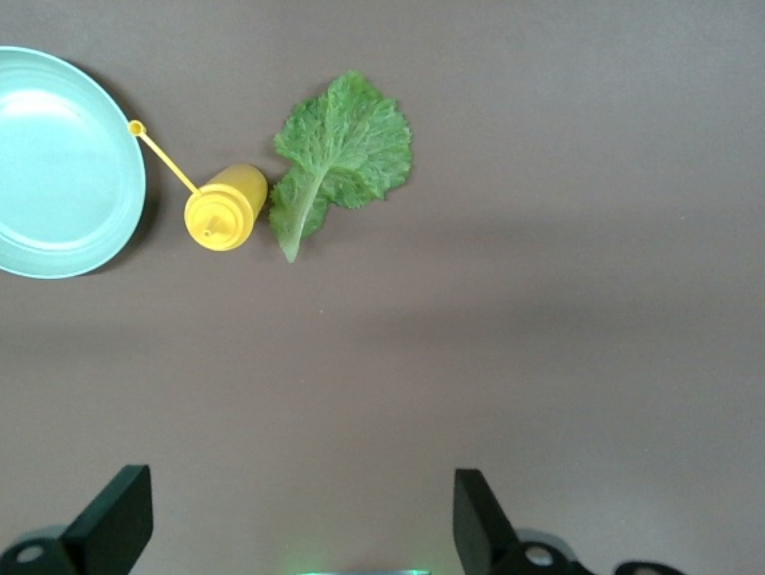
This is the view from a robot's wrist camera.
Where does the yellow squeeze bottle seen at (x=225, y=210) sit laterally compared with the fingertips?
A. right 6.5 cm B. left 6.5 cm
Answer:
B
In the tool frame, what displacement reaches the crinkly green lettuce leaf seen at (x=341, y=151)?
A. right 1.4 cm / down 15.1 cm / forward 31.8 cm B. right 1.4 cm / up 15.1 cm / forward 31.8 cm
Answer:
B
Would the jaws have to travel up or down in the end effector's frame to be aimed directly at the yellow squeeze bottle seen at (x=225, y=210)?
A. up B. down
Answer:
A
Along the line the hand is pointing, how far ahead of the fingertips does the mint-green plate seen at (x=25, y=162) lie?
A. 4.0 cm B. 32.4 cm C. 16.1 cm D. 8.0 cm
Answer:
B
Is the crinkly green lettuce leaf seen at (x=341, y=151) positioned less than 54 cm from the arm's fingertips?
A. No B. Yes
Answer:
B
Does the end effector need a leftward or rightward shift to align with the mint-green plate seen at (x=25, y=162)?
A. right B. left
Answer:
B
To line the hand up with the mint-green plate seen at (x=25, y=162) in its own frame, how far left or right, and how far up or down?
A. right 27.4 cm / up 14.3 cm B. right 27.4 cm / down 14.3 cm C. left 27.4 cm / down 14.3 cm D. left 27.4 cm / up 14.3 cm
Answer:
D
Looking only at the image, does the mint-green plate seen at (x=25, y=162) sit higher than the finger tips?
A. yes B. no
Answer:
A
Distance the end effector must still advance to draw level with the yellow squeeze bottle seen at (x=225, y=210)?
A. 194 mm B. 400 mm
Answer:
A
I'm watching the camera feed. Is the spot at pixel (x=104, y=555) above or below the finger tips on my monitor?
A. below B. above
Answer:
A
